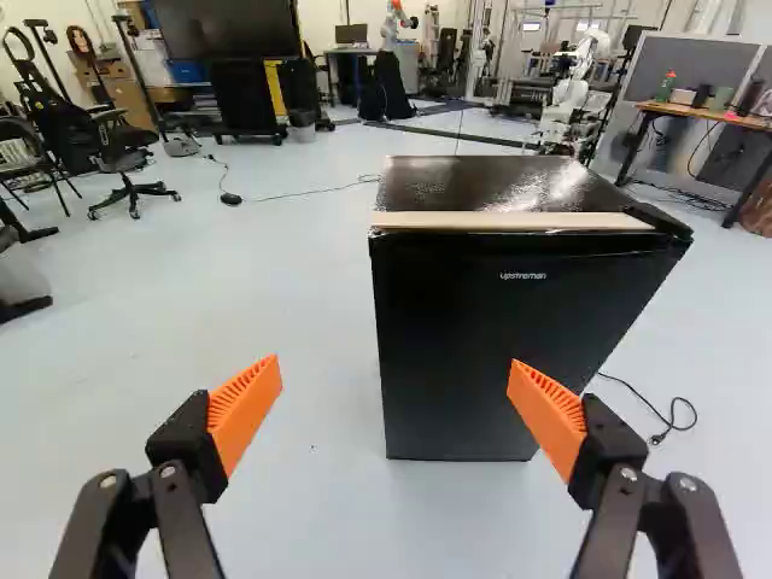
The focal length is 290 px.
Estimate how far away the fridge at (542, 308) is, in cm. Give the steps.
Physical size ≈ 46.2 cm
Edges: (375, 308), (643, 308)
Apparent size = 643 - 375 = 268 px
Distance = focal length × physical size / apparent size = 290 × 46.2 / 268 = 50.0 cm
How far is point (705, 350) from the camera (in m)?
1.280
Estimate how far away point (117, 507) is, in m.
0.091
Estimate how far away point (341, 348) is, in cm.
125.1
